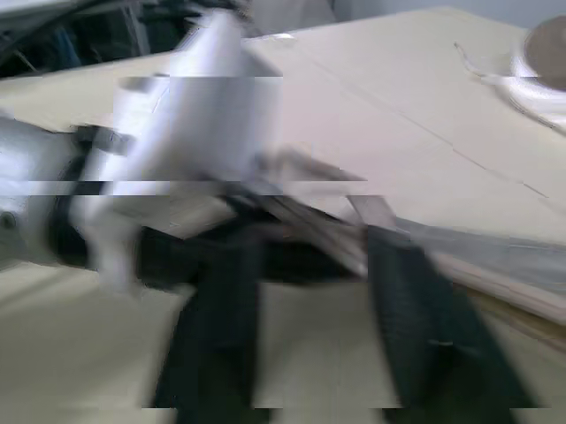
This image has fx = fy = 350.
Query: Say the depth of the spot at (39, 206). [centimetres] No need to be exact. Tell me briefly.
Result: Depth: 13 cm.
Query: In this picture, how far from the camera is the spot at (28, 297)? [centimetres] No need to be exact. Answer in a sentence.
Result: I'd estimate 19 cm.
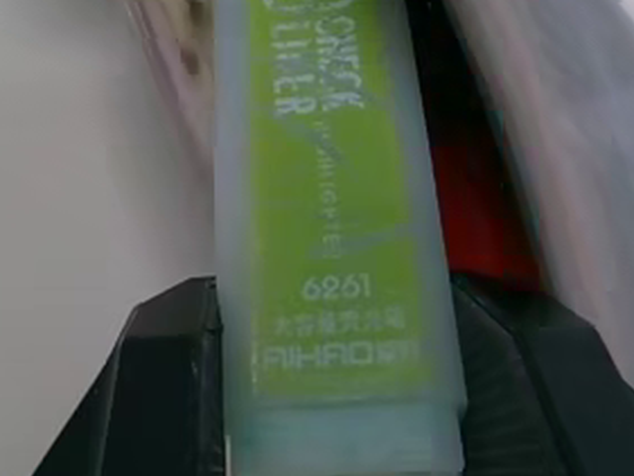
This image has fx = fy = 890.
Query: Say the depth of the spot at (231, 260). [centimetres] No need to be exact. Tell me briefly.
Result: Depth: 9 cm.
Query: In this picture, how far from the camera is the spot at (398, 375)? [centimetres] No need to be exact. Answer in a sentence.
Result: I'd estimate 9 cm.
